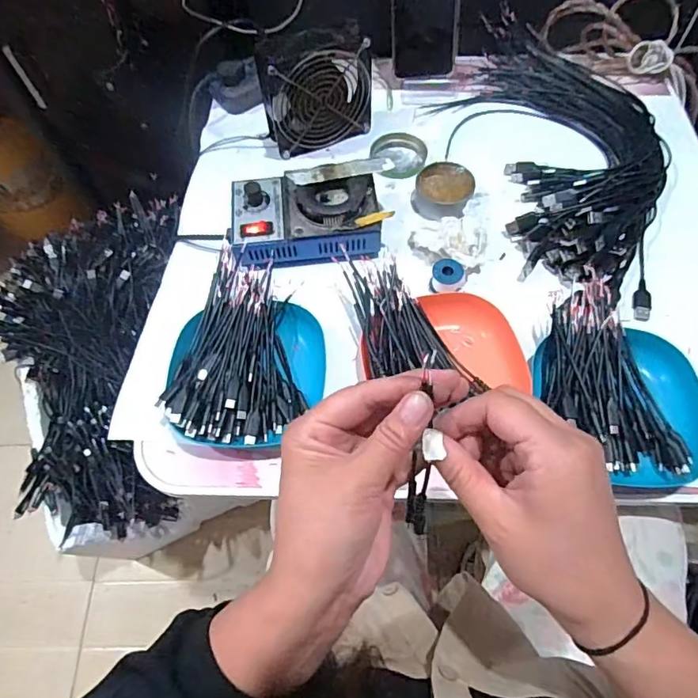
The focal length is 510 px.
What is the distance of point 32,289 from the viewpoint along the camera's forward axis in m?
0.77

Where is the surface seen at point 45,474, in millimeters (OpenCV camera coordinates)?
(-424, 175, 710)

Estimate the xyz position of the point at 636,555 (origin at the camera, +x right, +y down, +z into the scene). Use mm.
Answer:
(244, 176, 431)

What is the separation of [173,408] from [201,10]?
47.5 cm

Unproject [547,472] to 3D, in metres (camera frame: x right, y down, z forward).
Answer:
(0.091, 0.057, 0.233)

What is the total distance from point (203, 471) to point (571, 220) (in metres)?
0.43

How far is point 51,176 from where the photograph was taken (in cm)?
112.3

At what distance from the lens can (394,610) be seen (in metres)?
0.39

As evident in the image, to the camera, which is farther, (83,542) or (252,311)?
(83,542)

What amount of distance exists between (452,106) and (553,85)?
0.13 meters

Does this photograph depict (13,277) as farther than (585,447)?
Yes

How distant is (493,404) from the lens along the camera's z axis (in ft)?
0.85

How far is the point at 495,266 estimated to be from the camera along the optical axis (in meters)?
0.53

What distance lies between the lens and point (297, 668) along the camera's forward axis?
10.39 inches

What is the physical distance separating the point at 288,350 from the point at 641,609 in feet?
1.08

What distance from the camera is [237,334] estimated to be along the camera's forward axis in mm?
455

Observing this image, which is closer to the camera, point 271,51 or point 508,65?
point 271,51

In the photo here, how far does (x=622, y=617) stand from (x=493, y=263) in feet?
1.20

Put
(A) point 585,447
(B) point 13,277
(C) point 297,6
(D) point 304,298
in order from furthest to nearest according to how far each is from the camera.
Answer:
(B) point 13,277 → (C) point 297,6 → (D) point 304,298 → (A) point 585,447

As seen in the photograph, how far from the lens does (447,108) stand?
0.63 metres

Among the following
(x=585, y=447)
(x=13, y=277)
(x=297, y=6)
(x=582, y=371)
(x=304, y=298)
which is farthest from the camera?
(x=13, y=277)

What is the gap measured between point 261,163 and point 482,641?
531 mm

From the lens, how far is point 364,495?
0.25m
